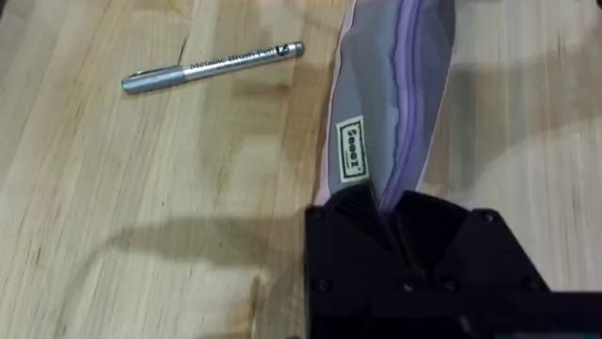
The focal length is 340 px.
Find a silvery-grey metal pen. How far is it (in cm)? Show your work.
Pixel: (213, 66)
Edges: (121, 86), (304, 51)
Size in pixels = sqrt((304 - 121)^2 + (86 - 51)^2) = 186 px
Real size ≈ 14.4 cm
Depth = focal length * real size / size in pixels = 340 * 14.4 / 186 = 26.3 cm
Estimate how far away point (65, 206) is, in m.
0.23
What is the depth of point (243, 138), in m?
0.26
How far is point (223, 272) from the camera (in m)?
0.24
